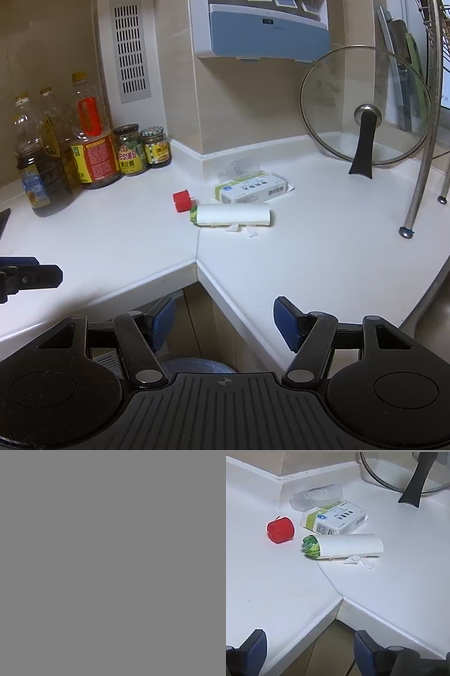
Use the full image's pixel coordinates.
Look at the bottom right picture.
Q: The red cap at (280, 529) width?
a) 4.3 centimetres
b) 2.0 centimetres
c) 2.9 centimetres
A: a) 4.3 centimetres
